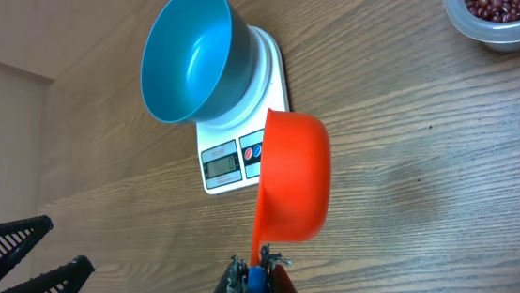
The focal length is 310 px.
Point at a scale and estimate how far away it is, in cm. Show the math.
Position in the image: (231, 134)
Opposite edges: (210, 194), (274, 40)
Span in the image = √((274 - 210)² + (194 - 40)²) = 167 px
Real span ≈ 21.9 cm
Distance from the camera = focal length × real span / span in the image = 310 × 21.9 / 167 = 40.7 cm
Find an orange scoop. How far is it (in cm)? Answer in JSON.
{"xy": [298, 195], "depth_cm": 10.6}
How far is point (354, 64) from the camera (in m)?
0.338
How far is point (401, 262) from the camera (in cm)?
28.5
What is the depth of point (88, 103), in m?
0.741
